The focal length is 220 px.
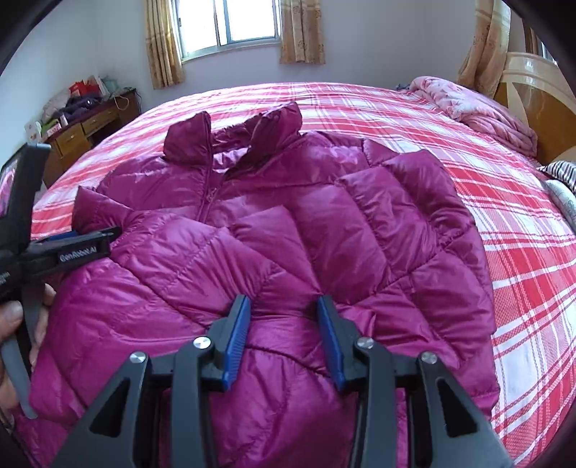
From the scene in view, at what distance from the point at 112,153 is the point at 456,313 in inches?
28.31

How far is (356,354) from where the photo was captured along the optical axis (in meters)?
0.073

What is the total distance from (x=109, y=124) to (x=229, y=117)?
1990 mm

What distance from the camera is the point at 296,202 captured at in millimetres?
160

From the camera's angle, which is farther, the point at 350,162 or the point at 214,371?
the point at 350,162

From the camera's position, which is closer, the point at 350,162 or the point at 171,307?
the point at 171,307

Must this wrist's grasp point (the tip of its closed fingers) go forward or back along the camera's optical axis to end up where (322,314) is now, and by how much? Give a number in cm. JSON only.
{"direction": "back", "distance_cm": 2.6}

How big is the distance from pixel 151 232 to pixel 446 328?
0.670 feet

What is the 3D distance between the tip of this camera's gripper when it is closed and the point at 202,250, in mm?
60

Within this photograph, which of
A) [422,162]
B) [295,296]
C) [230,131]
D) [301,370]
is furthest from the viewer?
[230,131]

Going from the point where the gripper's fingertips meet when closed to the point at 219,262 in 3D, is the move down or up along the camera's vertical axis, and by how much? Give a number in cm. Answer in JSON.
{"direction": "up", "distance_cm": 2.6}

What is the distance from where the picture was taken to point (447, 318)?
93 mm

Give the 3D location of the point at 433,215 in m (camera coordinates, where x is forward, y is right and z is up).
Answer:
(0.129, 0.108, 0.021)

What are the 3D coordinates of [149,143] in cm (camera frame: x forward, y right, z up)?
(40.3, -30.2, 23.5)

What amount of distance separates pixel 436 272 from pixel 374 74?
2.053 metres

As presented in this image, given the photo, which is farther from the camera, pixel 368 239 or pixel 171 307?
pixel 368 239

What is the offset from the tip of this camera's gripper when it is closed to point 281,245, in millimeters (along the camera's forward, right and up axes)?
(10, -1, 37)

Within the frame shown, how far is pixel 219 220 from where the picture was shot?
0.570ft

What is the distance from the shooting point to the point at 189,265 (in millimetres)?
125

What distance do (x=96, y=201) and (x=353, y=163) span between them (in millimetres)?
284

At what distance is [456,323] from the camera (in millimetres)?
89

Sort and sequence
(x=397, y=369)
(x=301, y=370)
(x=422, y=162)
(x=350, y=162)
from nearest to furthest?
1. (x=397, y=369)
2. (x=301, y=370)
3. (x=422, y=162)
4. (x=350, y=162)

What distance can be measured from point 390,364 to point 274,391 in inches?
2.02

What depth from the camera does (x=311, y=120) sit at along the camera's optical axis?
0.370 m

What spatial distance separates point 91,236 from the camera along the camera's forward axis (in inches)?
5.05

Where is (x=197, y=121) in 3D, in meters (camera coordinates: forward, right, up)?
(0.217, -0.098, 0.146)

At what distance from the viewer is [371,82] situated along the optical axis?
1.404 m
